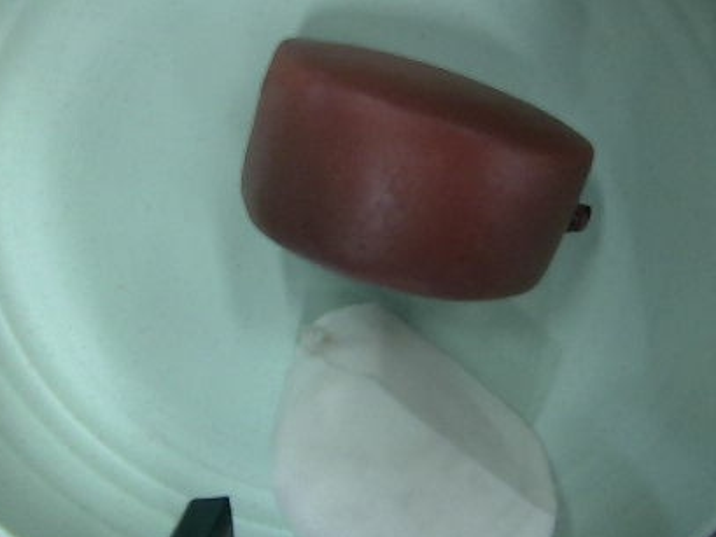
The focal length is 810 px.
From the camera, how far is the spot at (401, 322)? -> 176 mm
Tell me how far into the scene the point at (412, 487) sits, measured from the camera. -> 167 mm
Which of these is closer to the viewer: the spot at (4, 366) or the spot at (365, 123)? -> the spot at (365, 123)
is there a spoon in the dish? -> no, there's no spoon in view.
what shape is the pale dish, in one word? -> round
Looking at this photo, would you say the point at (408, 170) is nearer to the camera than the spot at (589, 471)? -> yes
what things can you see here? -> a reddish-brown object with a short stem, a smooth white object, a pale round dish under them and a bit of something black at the bottom edge.
